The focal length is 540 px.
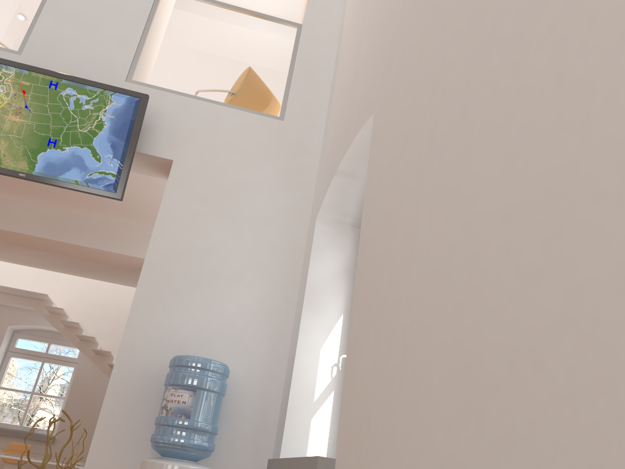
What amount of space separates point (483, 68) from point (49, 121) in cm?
339

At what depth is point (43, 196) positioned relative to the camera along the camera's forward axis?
20.0 ft

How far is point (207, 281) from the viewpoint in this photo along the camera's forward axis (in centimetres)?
386

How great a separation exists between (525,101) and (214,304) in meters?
2.97

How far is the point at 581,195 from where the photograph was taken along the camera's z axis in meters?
0.91

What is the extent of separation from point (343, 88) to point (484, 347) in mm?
3148

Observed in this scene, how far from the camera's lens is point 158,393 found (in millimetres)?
3501

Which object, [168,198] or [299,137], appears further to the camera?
[299,137]

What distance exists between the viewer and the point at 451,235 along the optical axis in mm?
1417

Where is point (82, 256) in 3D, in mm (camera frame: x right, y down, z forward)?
(-2787, 270, 6565)

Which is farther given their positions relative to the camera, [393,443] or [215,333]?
[215,333]

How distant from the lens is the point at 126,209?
6105mm

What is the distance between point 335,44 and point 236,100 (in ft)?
3.74

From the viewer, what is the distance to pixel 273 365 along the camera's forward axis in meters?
3.73

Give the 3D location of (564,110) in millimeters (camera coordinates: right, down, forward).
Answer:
(474, -233, 1017)

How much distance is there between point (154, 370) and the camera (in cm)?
355

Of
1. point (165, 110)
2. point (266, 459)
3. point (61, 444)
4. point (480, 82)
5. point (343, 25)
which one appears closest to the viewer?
point (480, 82)

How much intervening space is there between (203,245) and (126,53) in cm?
180

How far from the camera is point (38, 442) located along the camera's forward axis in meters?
8.79

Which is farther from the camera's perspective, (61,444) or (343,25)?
(61,444)

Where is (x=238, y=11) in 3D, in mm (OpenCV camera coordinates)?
(-666, -2019, 4899)

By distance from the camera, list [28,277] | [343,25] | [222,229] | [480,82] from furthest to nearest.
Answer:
[28,277], [343,25], [222,229], [480,82]

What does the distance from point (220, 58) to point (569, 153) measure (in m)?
4.12
